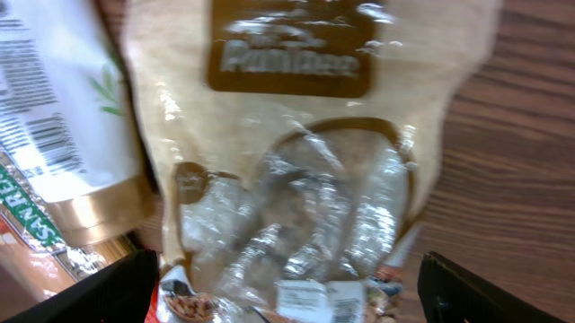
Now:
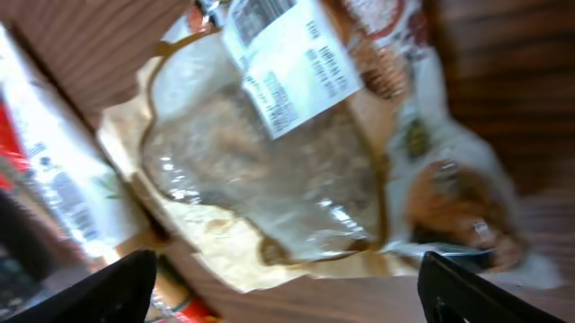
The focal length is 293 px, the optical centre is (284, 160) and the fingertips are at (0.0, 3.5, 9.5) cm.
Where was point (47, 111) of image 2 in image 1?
out of view
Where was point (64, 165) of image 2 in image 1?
[35, 30]
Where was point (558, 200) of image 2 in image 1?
out of view
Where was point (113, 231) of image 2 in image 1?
[100, 165]
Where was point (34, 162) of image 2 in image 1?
out of view
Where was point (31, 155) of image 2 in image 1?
out of view
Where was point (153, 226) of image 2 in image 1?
[147, 174]
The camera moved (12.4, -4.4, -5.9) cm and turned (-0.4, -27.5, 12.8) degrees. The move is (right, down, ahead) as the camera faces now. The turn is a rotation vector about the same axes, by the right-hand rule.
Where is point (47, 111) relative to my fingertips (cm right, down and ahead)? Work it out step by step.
Same point in image 1: out of view, so can't triangulate
Depth ≈ 22.9 cm
Right of the camera ≈ -18.9 cm
Down from the camera ≈ -3.8 cm
Offset = (right, down, depth) - fingertips = (-18.9, -3.8, 22.9) - (0.0, 3.5, 9.5) = (-18.9, -7.3, 13.4) cm
Would closing now pinch that exact spot? no
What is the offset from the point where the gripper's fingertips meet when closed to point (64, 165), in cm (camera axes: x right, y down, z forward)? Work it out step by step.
Same point in image 1: (35, 30)
Lens distortion: small
With the camera's turn undone = (35, 30) rotated by (0.4, 27.5, -12.8) degrees = (200, 90)
Parallax in x = 200 - 64 = 136 px
Pixels from centre = 200 - 284 = -84 px
Depth = (focal length × move right - pixels from centre × move ahead) / parallax = (293 × 12.4 - (-84) × (-5.9)) / 136 = (3633.2 - 495.6) / 136 = 3137.6 / 136 = 23.1 cm
Right of the camera ≈ -17.7 cm
Down from the camera ≈ 0.4 cm
Offset = (right, down, depth) - fingertips = (-17.7, 0.4, 23.1) - (0.0, 3.5, 9.5) = (-17.7, -3.1, 13.6) cm
Would closing now pinch that exact spot? no
